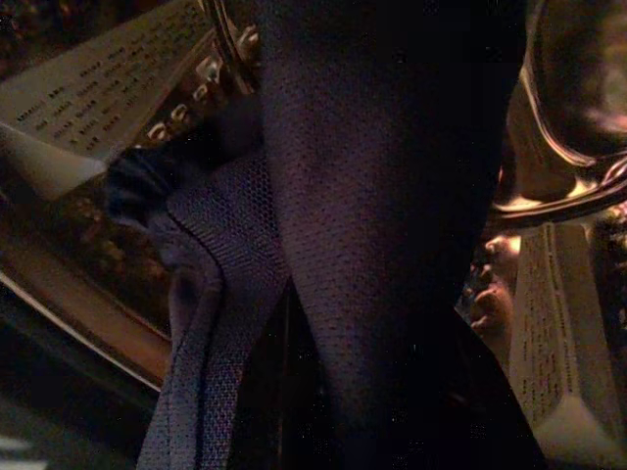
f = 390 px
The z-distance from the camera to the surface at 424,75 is 7.4cm.
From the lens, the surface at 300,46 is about 7.7cm away.
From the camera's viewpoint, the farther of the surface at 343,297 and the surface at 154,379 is the surface at 154,379.
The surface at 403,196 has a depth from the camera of 7.4cm.
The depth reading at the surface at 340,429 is 7.6cm.
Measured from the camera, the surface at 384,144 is 7.3cm away.
